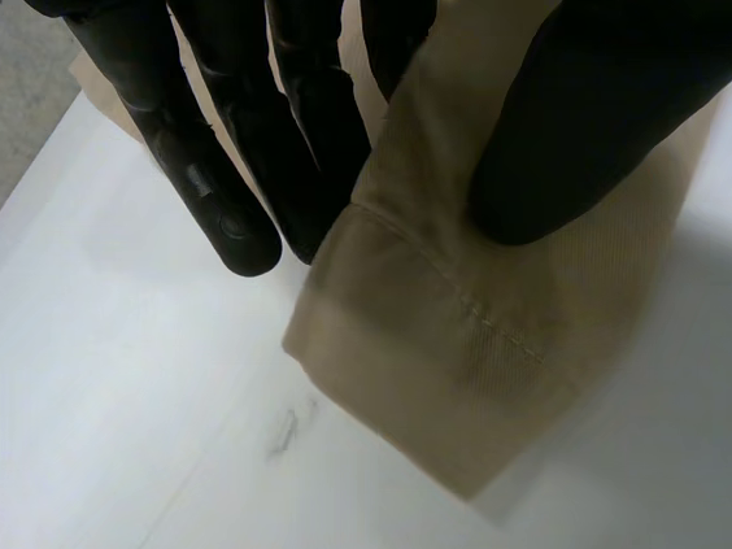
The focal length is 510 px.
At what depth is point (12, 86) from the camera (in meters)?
0.550

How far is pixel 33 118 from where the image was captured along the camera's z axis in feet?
1.880

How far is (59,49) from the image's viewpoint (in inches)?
22.08

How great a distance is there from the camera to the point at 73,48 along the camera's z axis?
0.570 metres

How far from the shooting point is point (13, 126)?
1.854ft
